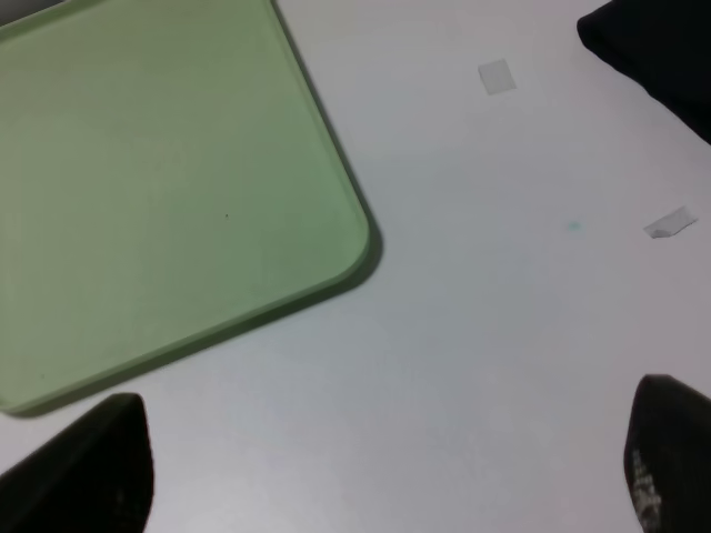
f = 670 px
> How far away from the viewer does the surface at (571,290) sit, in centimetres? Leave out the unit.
38.2
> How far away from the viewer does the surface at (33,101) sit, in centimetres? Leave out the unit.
55.5
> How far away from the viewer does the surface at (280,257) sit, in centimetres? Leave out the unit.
43.0
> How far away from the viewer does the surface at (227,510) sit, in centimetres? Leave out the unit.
35.8
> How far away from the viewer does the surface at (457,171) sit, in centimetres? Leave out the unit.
43.9
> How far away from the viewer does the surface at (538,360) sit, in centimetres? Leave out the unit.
36.6
